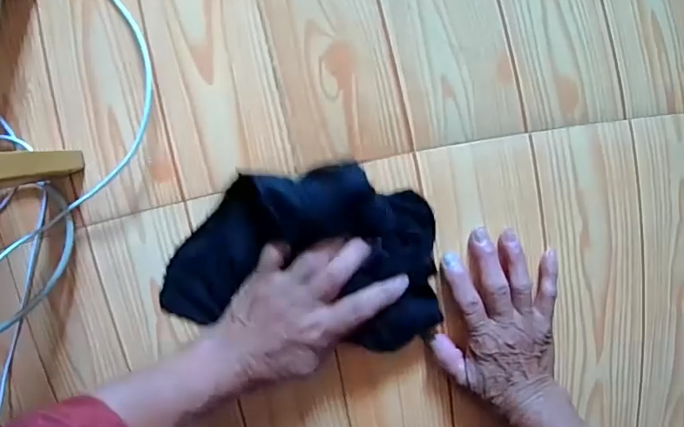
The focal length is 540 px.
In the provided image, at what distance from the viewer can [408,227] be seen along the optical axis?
42.9 centimetres

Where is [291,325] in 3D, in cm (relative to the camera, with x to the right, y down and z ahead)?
(-3.9, 8.7, 40.9)

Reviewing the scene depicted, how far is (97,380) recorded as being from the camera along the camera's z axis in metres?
0.477

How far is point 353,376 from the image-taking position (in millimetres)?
471

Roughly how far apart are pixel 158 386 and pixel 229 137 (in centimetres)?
21.0

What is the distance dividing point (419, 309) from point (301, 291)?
0.101 meters

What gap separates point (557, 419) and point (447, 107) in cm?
27.2

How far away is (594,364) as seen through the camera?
46.7cm

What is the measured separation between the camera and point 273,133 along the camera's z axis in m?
0.439

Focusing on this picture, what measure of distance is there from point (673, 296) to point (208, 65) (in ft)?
1.590

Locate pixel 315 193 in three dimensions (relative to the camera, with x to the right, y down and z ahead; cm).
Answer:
(-2.0, -1.5, 40.1)

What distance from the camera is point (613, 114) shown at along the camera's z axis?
0.432m

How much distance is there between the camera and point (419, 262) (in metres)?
0.429

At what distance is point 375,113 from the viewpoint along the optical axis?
0.435 m

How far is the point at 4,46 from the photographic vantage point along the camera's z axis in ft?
1.400

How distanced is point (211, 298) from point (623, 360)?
40.2cm

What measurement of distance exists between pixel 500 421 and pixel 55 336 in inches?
17.69

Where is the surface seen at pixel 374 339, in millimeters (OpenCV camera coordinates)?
(28, 103, 433)
